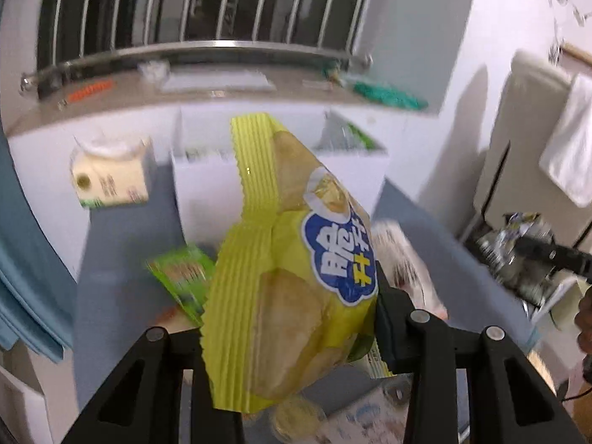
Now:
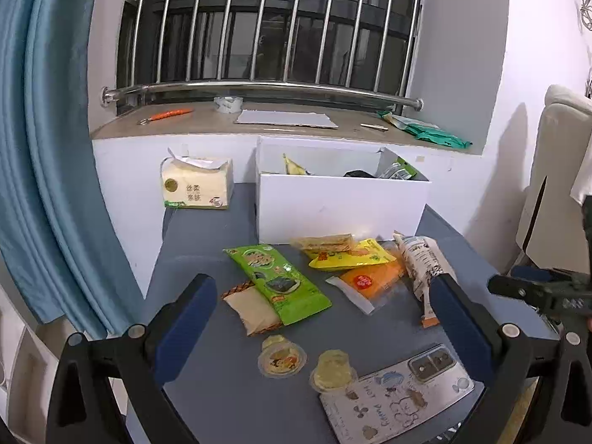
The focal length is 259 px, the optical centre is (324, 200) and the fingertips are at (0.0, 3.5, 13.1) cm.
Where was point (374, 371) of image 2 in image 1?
[344, 406]
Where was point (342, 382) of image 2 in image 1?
[310, 430]
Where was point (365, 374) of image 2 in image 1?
[334, 411]
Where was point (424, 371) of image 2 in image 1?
[403, 396]
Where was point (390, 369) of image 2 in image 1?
[363, 400]
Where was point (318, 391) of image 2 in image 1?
[283, 441]
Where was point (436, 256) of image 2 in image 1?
[403, 249]
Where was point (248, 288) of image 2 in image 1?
[176, 313]
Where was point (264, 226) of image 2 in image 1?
[186, 222]
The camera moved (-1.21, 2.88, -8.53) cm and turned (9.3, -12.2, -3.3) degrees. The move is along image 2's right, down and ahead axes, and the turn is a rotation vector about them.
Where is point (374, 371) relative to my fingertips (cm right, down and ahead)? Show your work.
In image 1: (344, 406)
Lens distortion: too large to triangulate
Depth ≈ 21.7 cm
Right of the camera ≈ 5.1 cm
Down from the camera ≈ 17.4 cm
Offset = (right, down, depth) - fingertips = (5.1, 17.4, 21.7) - (0.0, 3.5, 13.1) = (5.1, 13.9, 8.6) cm
Between the fingers? no
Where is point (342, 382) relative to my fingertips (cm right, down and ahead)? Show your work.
In image 1: (310, 430)
Lens distortion: too large to triangulate
Depth ≈ 19.5 cm
Right of the camera ≈ 1.6 cm
Down from the camera ≈ 16.8 cm
Offset = (right, down, depth) - fingertips = (1.6, 16.8, 19.5) - (0.0, 3.5, 13.1) = (1.6, 13.3, 6.4) cm
Between the fingers? no
